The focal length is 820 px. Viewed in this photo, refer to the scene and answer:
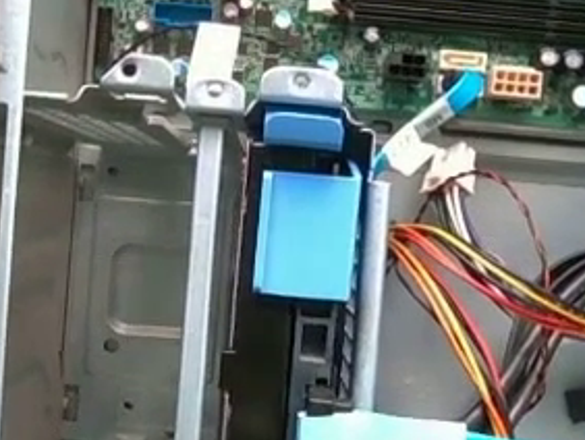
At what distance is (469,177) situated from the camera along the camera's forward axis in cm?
30.7

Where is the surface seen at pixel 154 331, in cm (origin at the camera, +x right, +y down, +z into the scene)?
(-5.5, 4.4, 32.5)

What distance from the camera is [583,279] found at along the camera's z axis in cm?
27.9

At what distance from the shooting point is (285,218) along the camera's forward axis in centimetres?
17.2

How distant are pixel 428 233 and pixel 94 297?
135 millimetres

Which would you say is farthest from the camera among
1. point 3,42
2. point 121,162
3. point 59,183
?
point 121,162

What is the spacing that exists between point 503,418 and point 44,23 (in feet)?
0.619

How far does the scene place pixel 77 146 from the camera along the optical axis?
314 millimetres

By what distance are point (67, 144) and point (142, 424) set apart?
0.373 ft

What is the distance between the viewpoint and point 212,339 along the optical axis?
0.178m

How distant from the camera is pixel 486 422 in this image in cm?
25.7

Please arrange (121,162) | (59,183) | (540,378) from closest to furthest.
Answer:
(540,378)
(59,183)
(121,162)

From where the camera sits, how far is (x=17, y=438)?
0.246 m

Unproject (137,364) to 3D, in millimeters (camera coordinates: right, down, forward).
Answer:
(-61, 57, 324)

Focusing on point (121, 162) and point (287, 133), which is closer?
point (287, 133)

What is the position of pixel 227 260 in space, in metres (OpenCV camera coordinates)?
(-0.014, 0.009, 0.181)

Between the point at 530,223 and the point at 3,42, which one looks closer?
the point at 3,42

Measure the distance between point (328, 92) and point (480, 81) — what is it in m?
0.113

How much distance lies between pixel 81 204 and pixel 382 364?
0.136 metres

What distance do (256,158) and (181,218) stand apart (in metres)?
0.154

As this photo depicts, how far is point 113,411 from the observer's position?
12.73 inches

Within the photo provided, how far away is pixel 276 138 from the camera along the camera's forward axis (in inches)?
6.59

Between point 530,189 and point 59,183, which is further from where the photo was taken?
point 530,189
